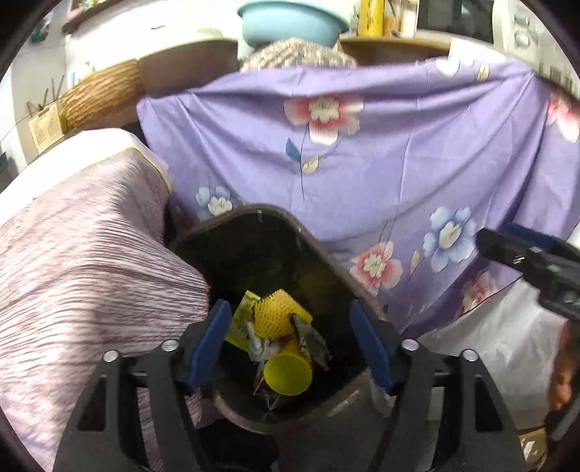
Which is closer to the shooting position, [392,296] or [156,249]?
[156,249]

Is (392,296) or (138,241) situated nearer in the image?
(138,241)

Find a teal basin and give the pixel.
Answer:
(290, 21)

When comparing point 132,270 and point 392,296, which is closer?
point 132,270

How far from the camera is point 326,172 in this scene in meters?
0.459

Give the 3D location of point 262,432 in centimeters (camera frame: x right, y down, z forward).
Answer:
(-2.5, 17.2, 14.7)

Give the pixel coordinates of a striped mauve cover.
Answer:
[90, 272]

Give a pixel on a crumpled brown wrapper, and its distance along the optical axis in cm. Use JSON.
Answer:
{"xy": [311, 337], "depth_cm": 33.7}

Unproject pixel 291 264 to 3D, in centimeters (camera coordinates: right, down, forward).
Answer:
(0.1, 3.7, 38.3)

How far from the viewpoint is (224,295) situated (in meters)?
0.460

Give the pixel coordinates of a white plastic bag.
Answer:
(489, 344)

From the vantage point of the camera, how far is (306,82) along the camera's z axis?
33.1cm

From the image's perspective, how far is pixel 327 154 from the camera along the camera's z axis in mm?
443

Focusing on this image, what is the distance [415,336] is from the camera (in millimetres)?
479

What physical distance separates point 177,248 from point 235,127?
29.4cm

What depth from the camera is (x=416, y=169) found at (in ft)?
1.133

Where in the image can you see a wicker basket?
(101, 90)

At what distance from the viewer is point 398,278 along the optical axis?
479 millimetres

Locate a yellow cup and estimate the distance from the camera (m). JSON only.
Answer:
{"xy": [288, 374], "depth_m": 0.281}

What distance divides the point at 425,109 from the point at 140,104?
60.8cm

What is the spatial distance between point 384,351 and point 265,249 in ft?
1.130

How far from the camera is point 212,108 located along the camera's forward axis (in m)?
0.402

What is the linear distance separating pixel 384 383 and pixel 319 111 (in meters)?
0.442
